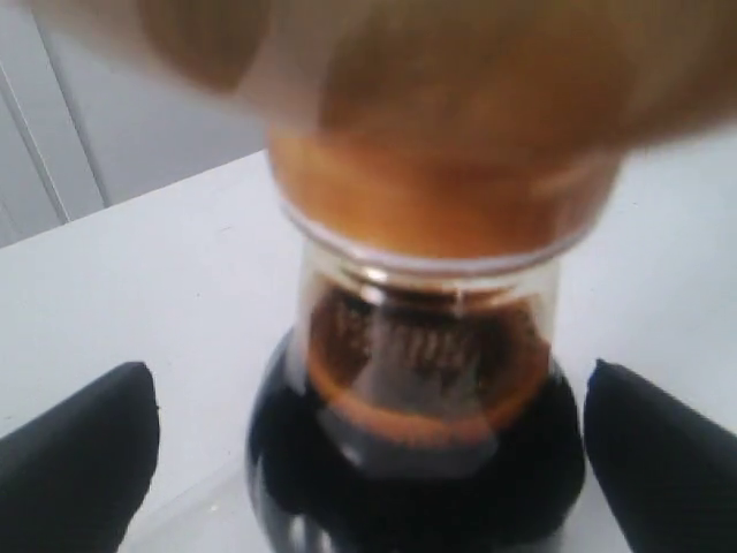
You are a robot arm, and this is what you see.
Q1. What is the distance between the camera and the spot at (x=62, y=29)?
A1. Looks like 73.5 centimetres.

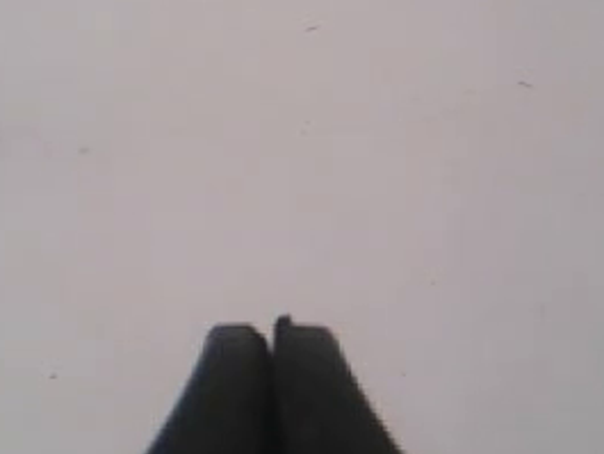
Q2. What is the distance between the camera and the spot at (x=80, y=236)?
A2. Looks like 31.1 centimetres.

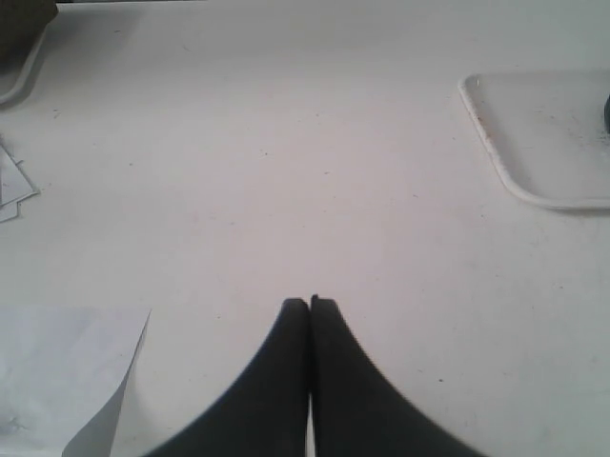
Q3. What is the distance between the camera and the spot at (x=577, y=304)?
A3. Looks like 27.9 centimetres.

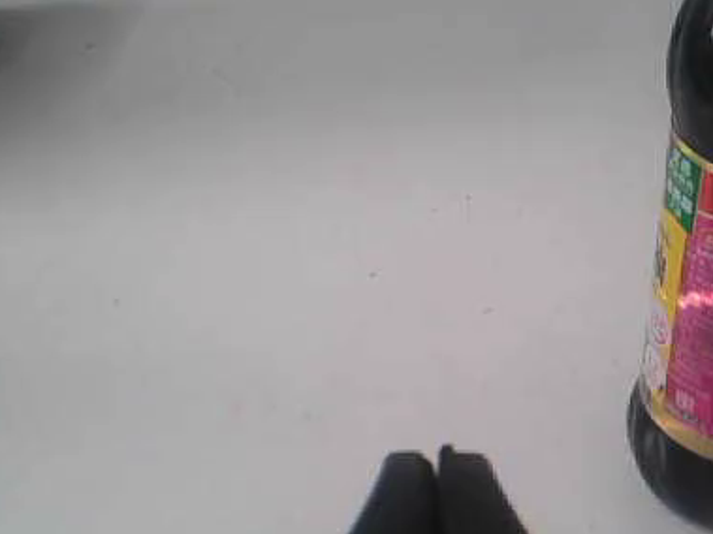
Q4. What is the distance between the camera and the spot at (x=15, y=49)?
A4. Looks like 63.9 centimetres.

